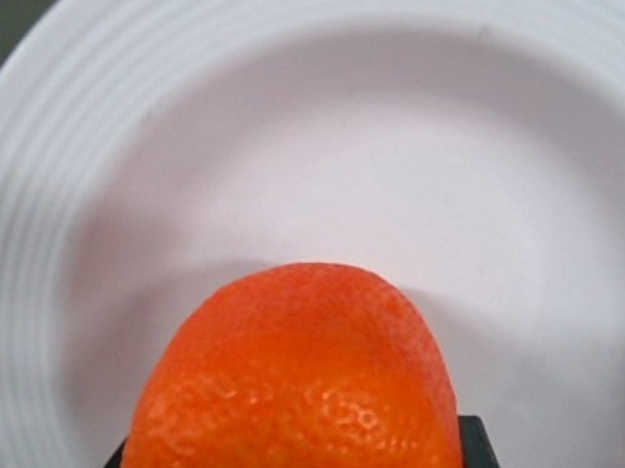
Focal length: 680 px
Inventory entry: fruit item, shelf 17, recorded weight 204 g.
> How far into the scene is the orange at (x=293, y=449), counting from the camera? [inches] No need to be exact.
4 inches
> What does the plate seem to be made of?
Glazed ceramic, it seems
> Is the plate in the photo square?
No, it's round.
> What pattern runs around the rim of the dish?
The rim has a series of raised concentric ridges.
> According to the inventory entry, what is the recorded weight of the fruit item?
The recorded weight is 204 g.
